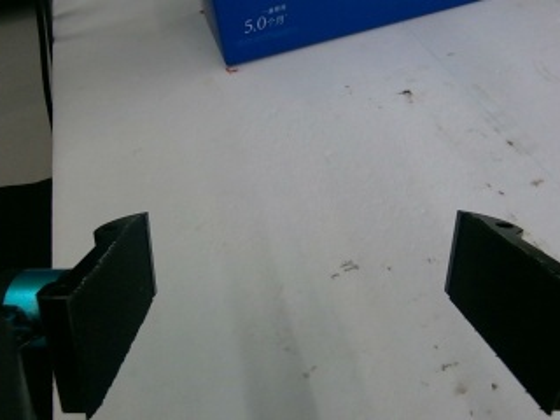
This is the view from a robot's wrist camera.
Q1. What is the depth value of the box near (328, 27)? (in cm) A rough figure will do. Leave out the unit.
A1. 30

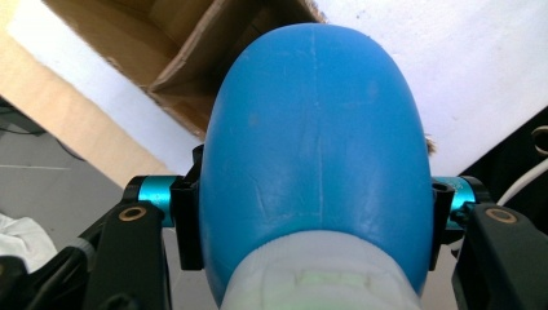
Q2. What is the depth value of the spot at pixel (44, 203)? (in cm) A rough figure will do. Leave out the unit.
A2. 129

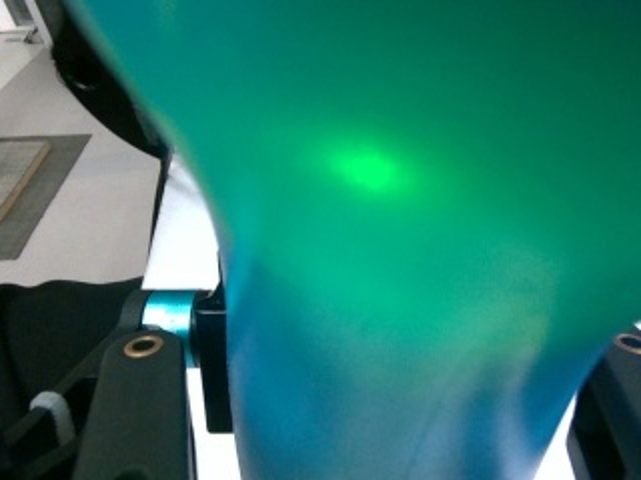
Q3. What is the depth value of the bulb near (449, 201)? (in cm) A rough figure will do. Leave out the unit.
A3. 5

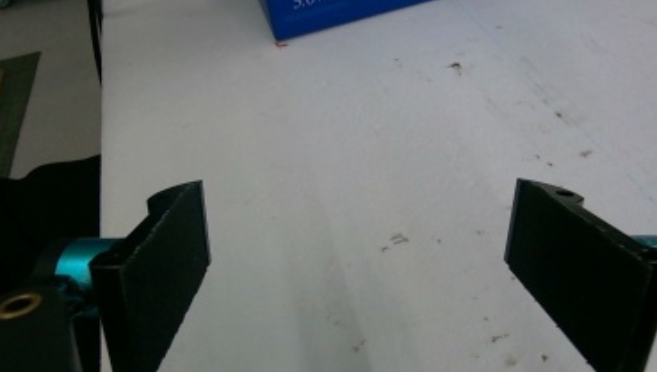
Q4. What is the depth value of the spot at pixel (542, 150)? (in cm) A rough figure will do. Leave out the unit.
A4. 23

